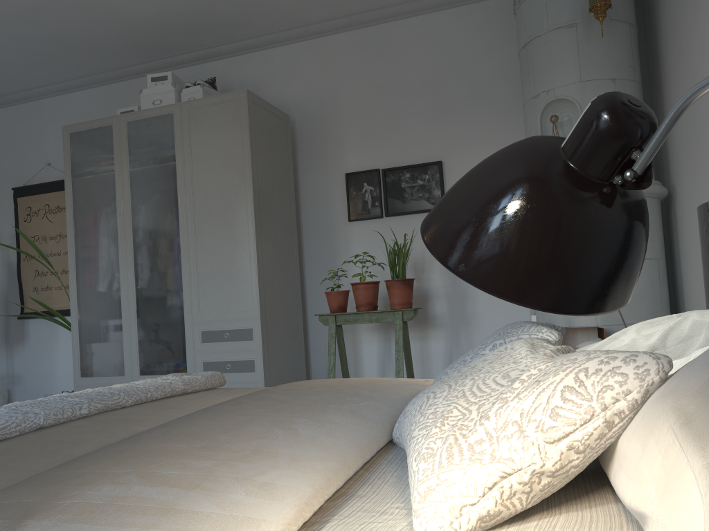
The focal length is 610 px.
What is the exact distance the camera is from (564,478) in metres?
0.76

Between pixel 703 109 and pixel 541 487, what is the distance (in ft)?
7.31

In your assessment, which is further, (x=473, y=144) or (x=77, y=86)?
(x=77, y=86)

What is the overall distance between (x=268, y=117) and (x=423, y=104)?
3.43 ft

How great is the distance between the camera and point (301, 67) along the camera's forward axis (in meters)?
4.45

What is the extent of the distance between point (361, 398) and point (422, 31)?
11.2 ft

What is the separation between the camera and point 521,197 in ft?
1.23

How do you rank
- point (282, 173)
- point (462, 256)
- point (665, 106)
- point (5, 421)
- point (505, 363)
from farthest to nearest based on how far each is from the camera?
point (282, 173) → point (665, 106) → point (5, 421) → point (505, 363) → point (462, 256)

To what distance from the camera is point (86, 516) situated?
0.81 meters

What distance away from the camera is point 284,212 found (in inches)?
163

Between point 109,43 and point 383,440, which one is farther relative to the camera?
point 109,43

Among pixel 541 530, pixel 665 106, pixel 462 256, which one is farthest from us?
pixel 665 106

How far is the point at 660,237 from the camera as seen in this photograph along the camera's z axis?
314 centimetres

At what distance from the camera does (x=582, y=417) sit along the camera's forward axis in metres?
0.74

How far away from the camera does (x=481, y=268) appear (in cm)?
39

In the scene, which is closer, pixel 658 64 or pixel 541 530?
pixel 541 530

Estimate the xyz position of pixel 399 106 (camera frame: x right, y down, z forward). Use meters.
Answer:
(0.31, -1.17, 4.20)

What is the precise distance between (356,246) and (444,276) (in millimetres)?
657

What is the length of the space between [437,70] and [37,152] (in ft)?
11.4

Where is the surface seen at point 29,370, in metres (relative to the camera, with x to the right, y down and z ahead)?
(-2.76, 0.80, 5.22)

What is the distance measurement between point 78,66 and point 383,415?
456 cm

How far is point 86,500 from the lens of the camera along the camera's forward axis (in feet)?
2.81

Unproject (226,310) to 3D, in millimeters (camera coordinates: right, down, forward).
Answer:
(-783, 209, 3762)
